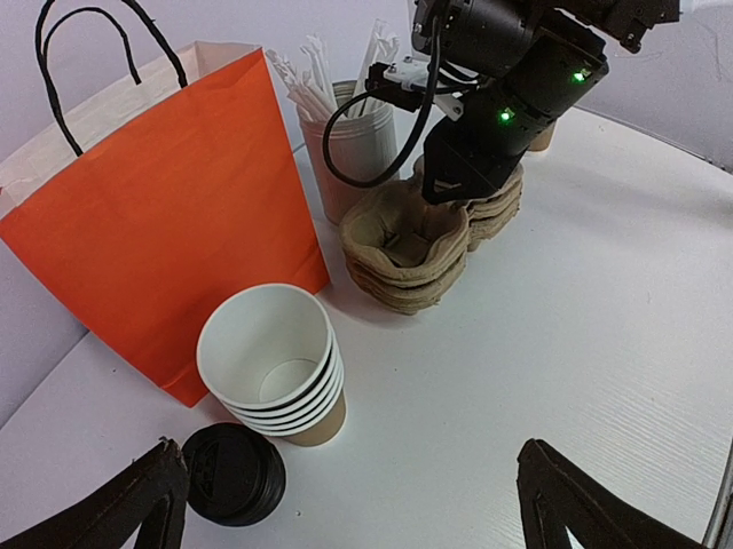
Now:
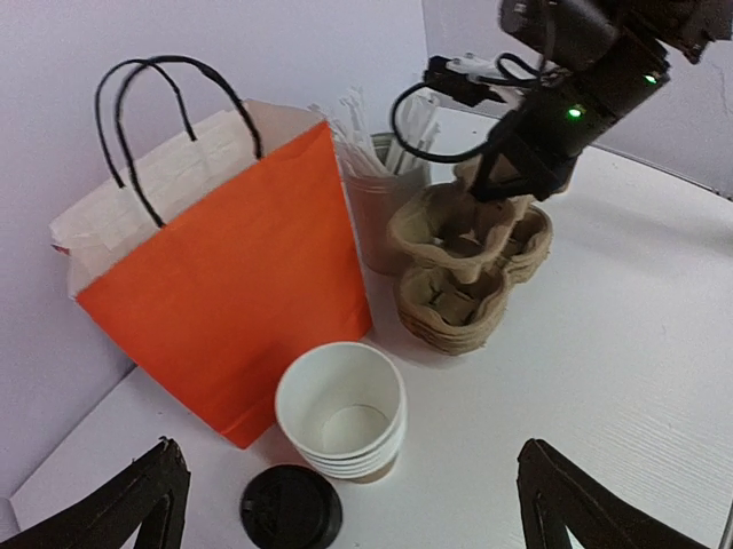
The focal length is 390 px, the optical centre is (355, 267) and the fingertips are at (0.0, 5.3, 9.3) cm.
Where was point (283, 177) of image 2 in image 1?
[212, 108]
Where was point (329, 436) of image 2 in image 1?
[266, 391]
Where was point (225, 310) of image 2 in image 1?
[152, 248]
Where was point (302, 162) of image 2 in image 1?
[234, 93]
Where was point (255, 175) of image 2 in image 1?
[180, 104]
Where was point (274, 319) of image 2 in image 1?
[209, 262]
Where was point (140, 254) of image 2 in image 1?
[56, 183]
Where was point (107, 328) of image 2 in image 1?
[27, 263]
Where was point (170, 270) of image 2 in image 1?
[89, 201]
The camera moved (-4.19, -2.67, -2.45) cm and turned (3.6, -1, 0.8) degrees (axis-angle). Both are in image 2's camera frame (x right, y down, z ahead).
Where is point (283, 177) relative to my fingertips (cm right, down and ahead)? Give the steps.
In image 1: (212, 108)
Lens distortion: too large to triangulate
Estimated depth: about 26.3 cm
Right of the camera: about -5.0 cm
Down from the camera: about -6.3 cm
Offset = (right, down, depth) - fingertips = (-5.0, -6.3, 26.3) - (0.0, 5.3, 9.3) = (-5.0, -11.6, 17.0) cm
Between the fingers? no
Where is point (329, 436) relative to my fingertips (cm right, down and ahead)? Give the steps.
In image 1: (266, 391)
Lens distortion: small
With the camera's turn undone = (266, 391) rotated by (-3.6, 1, -0.8) degrees = (273, 419)
Disparity in x = 273 - 329 = -56 px
Pixels from centre = 273 - 355 = -82 px
Depth = (focal length * move right - pixels from centre * move ahead) / disparity = (390 * (-4.19) - (-82) * (-2.45)) / (-56) = (-1634.1 - 200.9) / (-56) = -1835 / (-56) = 32.8 cm
Right of the camera: about -2.3 cm
Down from the camera: about 15.1 cm
Offset = (right, down, depth) - fingertips = (-2.3, 15.1, 32.8) - (0.0, 5.3, 9.3) = (-2.3, 9.8, 23.5) cm
Between the fingers? no
